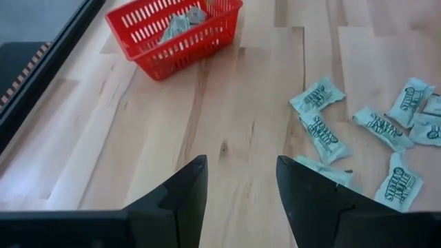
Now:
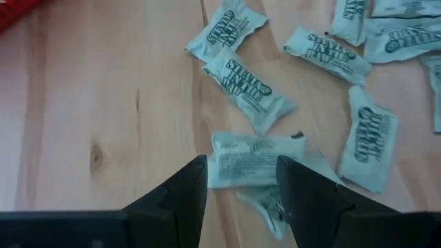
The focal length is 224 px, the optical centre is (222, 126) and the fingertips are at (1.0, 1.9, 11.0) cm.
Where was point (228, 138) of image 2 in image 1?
[304, 160]
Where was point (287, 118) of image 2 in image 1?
[344, 159]
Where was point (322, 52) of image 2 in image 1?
[378, 126]
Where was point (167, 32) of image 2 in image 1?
[279, 89]
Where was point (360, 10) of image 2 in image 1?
[414, 106]
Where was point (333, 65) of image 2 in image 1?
[384, 136]
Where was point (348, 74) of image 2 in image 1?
[393, 144]
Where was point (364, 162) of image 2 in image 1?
[389, 200]
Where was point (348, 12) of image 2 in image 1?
[404, 105]
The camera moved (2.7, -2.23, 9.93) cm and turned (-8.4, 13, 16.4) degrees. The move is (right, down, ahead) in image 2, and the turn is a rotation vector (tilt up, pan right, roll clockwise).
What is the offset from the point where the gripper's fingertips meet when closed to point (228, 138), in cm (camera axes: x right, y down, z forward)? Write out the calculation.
In image 1: (304, 160)
Lens distortion: small
Corrected for the turn = (304, 160) rotated by (8.4, -13, -16.4) degrees = (251, 110)
Parallax in y = 110 - 138 = -28 px
Pixels from centre = 110 - 126 = -16 px
Depth = (focal length * move down - pixels from centre * move ahead) / parallax = (224 * (-2.23) - (-16) * 9.93) / (-28) = (-499.52 - (-158.88)) / (-28) = -340.64 / (-28) = 12.2 cm
Right of the camera = (x - centre x) * depth / focal length = (228 - 222) * 12.2 / 224 = 0.3 cm
Down from the camera = (y - centre y) * depth / focal length = (138 - 126) * 12.2 / 224 = 0.7 cm
From the fingertips = (right, down, depth) - fingertips = (0.3, 0.7, 12.2) - (1.0, 1.9, 11.0) = (-0.7, -1.2, 1.2) cm
Would closing now pinch that exact spot? no
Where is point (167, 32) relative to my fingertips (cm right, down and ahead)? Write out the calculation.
In image 1: (279, 89)
Lens distortion: small
Corrected for the turn = (279, 89) rotated by (8.4, -13, -16.4) degrees = (211, 48)
Parallax in x = 211 - 167 = 44 px
Pixels from centre = 211 - 222 = -11 px
Depth = (focal length * move right - pixels from centre * move ahead) / parallax = (224 * 2.7 - (-11) * 9.93) / 44 = (604.8 - (-109.23)) / 44 = 714.03 / 44 = 16.2 cm
Right of the camera = (x - centre x) * depth / focal length = (167 - 222) * 16.2 / 224 = -4.0 cm
Down from the camera = (y - centre y) * depth / focal length = (32 - 126) * 16.2 / 224 = -6.8 cm
From the fingertips = (right, down, depth) - fingertips = (-4.0, -6.8, 16.2) - (1.0, 1.9, 11.0) = (-5.0, -8.7, 5.2) cm
Would closing now pinch that exact spot? no
